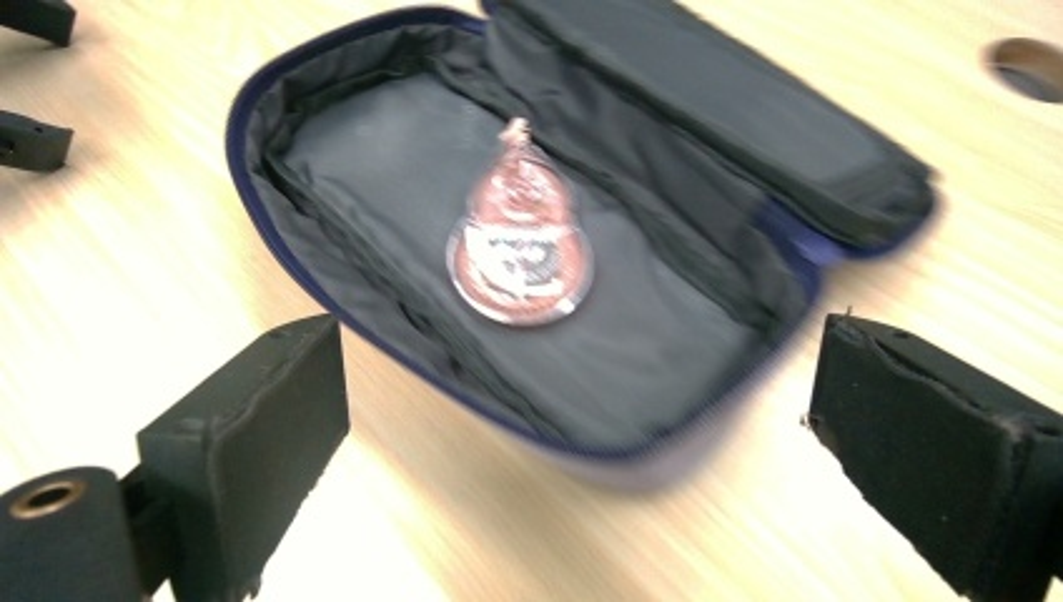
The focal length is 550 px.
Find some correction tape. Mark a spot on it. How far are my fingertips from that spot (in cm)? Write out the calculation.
Where the fingertips would meet: at (573, 332), depth: about 11.2 cm
Correction tape: at (517, 249), depth: about 21.6 cm
Ahead = object depth - fingertip depth = 21.6 - 11.2 = 10.4 cm
Right of the fingertips: about -1.4 cm
Down from the fingertips: about -2.7 cm
Distance = sqrt(ahead^2 + right^2 + down^2) = sqrt(10.4^2 + (-1.4)^2 + (-2.7)^2) = 10.8 cm
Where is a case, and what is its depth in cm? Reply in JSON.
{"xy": [740, 186], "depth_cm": 19.4}
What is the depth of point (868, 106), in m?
0.266
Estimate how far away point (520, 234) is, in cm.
21.9
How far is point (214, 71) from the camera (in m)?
0.276
